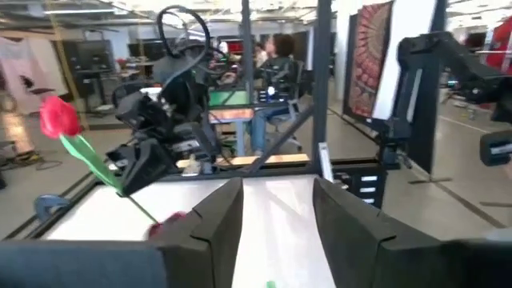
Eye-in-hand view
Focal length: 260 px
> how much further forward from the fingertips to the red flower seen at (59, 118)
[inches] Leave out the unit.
7
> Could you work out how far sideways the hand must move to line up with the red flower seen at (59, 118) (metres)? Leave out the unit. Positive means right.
-0.22
